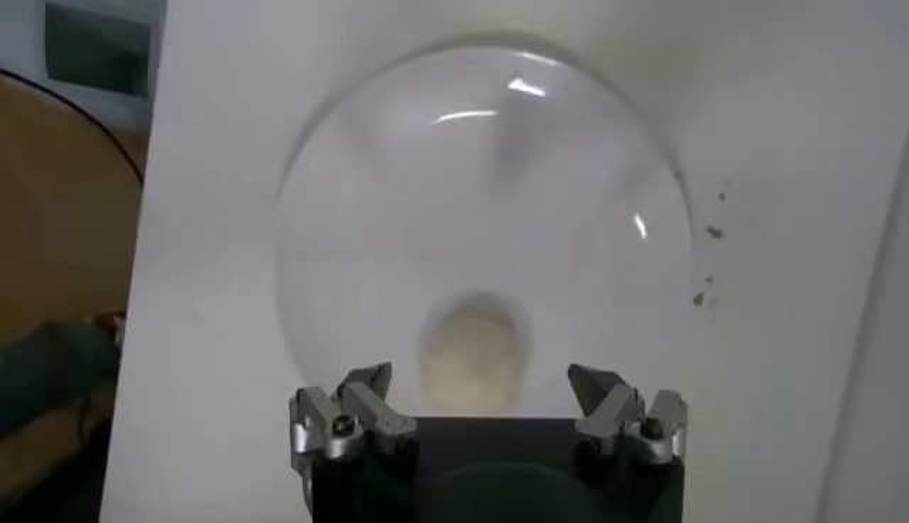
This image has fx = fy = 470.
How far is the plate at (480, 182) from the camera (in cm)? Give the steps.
Real size ≈ 30.7 cm
Edges: (279, 229), (689, 233)
Size in pixels = √((689 − 279)² + (233 − 229)²) = 410 px
Distance = focal length × real size ÷ size in pixels = 470 × 30.7 ÷ 410 = 35.2 cm
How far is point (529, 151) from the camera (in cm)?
35.3
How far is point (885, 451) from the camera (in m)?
0.379
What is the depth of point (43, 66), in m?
0.791
